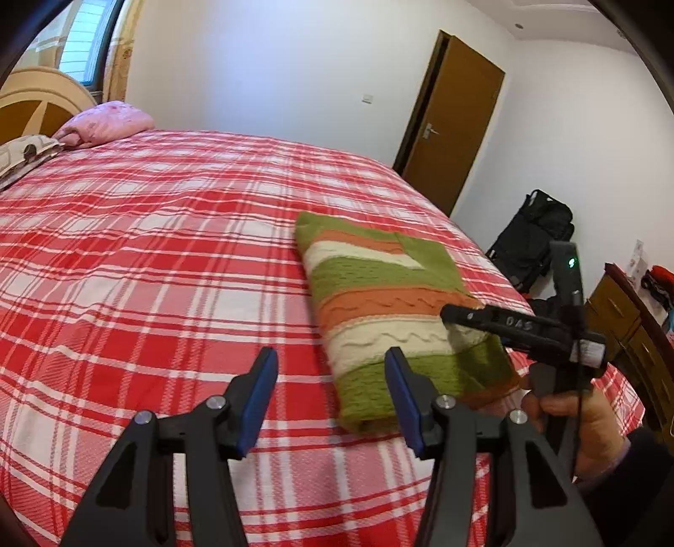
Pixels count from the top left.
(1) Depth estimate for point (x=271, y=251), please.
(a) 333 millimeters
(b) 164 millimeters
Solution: (a)
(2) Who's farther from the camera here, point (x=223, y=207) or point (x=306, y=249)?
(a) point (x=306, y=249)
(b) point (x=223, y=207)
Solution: (b)
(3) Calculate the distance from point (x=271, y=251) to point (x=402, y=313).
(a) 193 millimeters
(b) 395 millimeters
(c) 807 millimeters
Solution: (a)
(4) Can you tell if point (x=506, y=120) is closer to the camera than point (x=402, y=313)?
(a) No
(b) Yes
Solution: (a)
